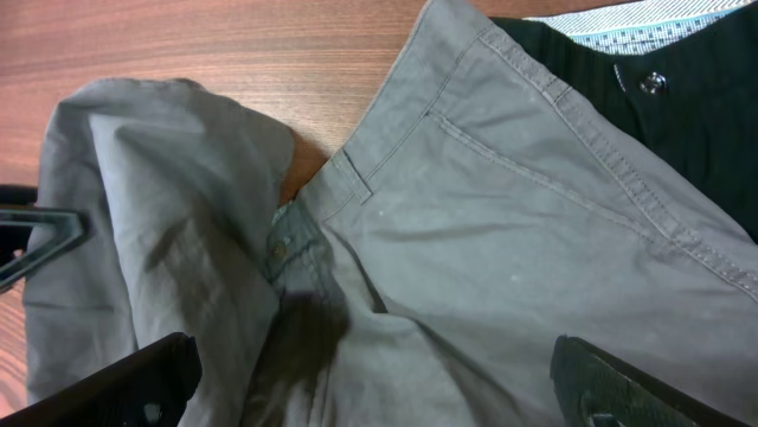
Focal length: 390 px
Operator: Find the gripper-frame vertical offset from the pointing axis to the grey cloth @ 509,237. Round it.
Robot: You'd move 0.04 meters down.
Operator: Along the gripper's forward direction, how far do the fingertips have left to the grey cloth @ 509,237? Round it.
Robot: About 0.14 meters.
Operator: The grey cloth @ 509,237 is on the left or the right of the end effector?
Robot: Pretty sure it's right.
